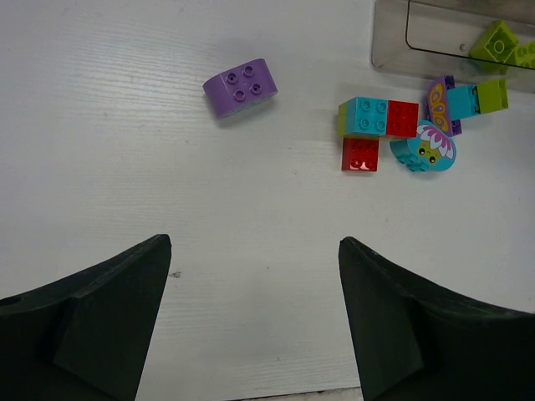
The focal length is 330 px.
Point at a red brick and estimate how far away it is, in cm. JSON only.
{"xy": [361, 154], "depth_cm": 33.2}
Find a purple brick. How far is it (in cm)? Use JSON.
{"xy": [240, 85], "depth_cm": 28.1}
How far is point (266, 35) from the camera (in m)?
0.323
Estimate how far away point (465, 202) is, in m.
0.384
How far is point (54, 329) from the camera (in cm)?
6.8
